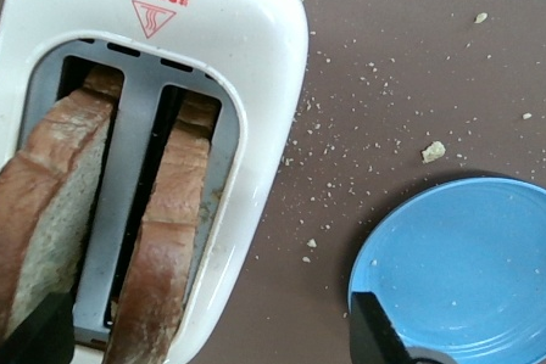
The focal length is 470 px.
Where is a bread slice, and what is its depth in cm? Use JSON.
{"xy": [150, 308], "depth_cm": 13.7}
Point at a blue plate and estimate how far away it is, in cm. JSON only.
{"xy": [480, 268], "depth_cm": 39.4}
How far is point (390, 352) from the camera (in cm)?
11.4
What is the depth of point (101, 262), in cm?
22.2
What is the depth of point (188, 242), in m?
0.15
